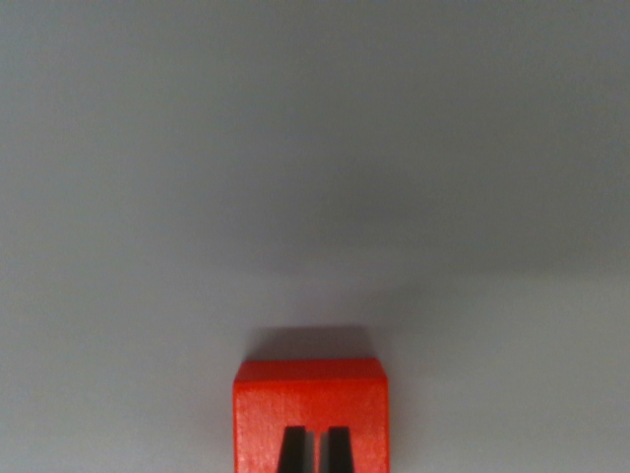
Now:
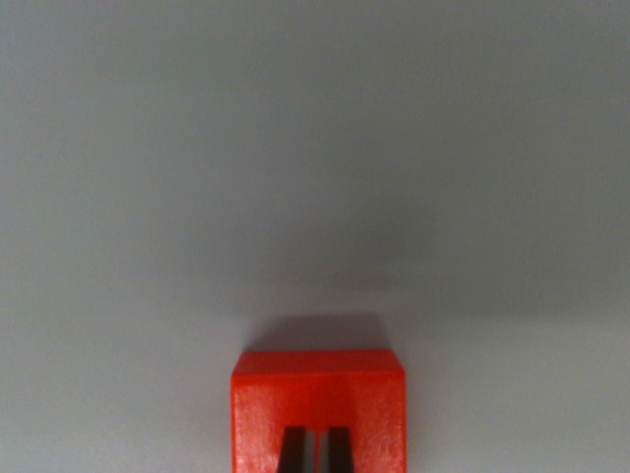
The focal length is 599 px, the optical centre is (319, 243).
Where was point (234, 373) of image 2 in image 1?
[236, 380]
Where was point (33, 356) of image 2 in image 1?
[55, 365]
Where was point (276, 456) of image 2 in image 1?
[273, 454]
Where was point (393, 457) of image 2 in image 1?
[377, 455]
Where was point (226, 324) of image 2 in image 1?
[228, 336]
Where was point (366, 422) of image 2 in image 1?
[353, 423]
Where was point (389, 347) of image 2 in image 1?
[374, 356]
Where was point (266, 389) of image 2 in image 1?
[264, 395]
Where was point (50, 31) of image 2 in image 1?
[71, 75]
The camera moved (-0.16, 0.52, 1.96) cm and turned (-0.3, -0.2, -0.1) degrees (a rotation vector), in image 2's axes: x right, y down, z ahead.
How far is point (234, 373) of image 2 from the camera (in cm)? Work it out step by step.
Match in image 1: (236, 380)
Lens distortion: small
Without the rotation = (236, 380) rotated by (0.3, 0.2, 0.1) degrees = (238, 376)
Disparity in x = 238 - 234 = 4 px, too small to triangulate
Depth: about 15.5 cm
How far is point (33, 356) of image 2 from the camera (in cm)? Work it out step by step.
Match in image 1: (55, 365)
Lens distortion: small
Without the rotation = (55, 365) rotated by (0.3, 0.2, 0.1) degrees = (58, 361)
Disparity in x = 58 - 33 = 25 px
Pixels from centre = 58 - 319 = -261 px
Depth = (focal length * move right - pixels from centre * move ahead) / disparity = (599 * (-0.16) - (-261) * 1.96) / 25 = (-95.84 - (-511.56)) / 25 = 415.72 / 25 = 16.6 cm
